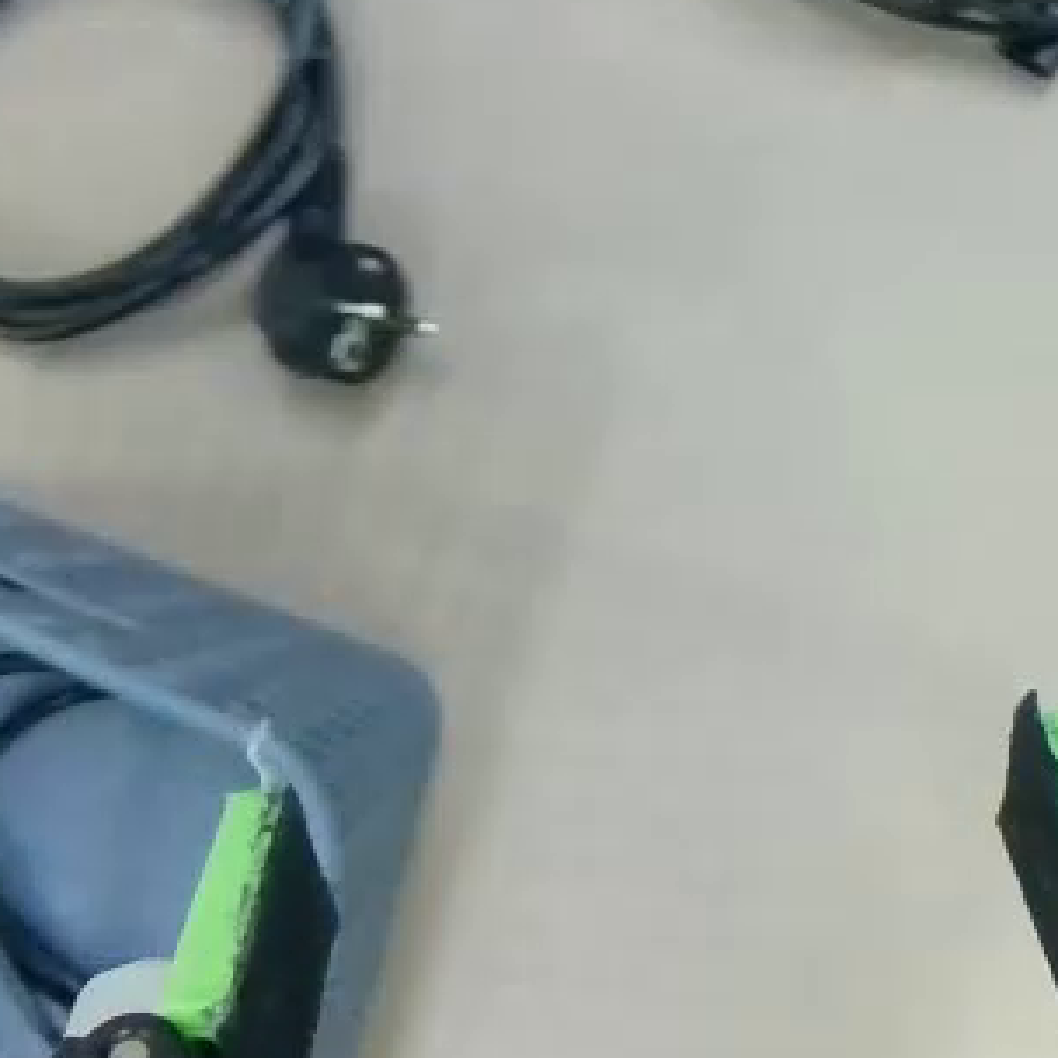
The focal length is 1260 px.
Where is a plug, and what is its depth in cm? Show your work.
Position in the image: (335, 318)
Edge pixels: (274, 354), (393, 258)
Size in the image = √((393 − 274)² + (354 − 258)²) = 153 px
True size ≈ 4.0 cm
Depth = focal length × true size ÷ size in the image = 1260 × 4.0 ÷ 153 = 32.9 cm
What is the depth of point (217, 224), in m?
0.334
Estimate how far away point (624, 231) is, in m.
0.343
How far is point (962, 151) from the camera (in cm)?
33.7
